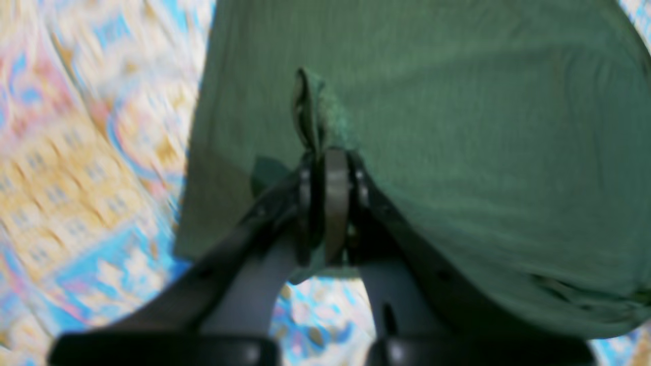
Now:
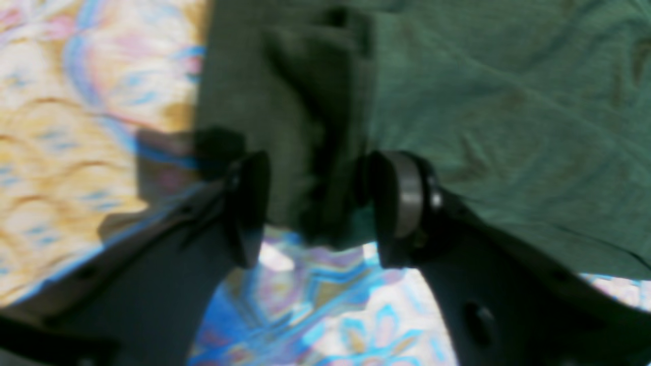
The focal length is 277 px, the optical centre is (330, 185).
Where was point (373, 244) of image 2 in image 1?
hidden
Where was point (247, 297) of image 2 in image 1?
hidden
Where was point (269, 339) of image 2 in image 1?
hidden
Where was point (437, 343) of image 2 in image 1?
[356, 286]
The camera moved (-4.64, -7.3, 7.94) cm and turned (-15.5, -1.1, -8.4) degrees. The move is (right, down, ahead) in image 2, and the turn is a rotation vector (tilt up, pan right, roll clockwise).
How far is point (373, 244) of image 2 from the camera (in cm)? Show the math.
In image 1: hidden, so can't triangulate
Depth by eye ≈ 14.9 cm
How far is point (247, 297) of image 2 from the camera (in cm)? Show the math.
In image 1: hidden, so can't triangulate
Depth by eye ≈ 13.7 cm
